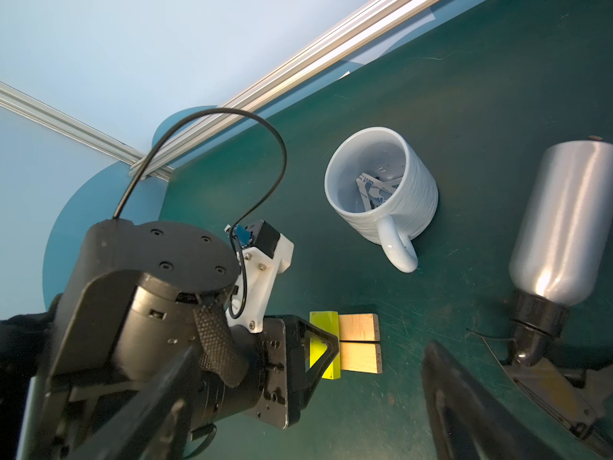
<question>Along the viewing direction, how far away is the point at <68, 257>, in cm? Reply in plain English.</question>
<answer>The distance from the camera to the point at <68, 257> is 60.2 cm.</answer>
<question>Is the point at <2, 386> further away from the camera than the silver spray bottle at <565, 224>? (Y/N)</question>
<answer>N</answer>
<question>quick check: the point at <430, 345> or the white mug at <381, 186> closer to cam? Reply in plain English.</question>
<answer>Comparing the point at <430, 345> and the white mug at <381, 186>, the smaller distance from the camera belongs to the point at <430, 345>.</answer>
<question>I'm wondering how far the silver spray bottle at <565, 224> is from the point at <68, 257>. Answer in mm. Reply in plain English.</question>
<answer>The distance from the point at <68, 257> to the silver spray bottle at <565, 224> is 854 mm.</answer>
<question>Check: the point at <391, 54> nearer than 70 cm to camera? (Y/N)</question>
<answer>Y</answer>
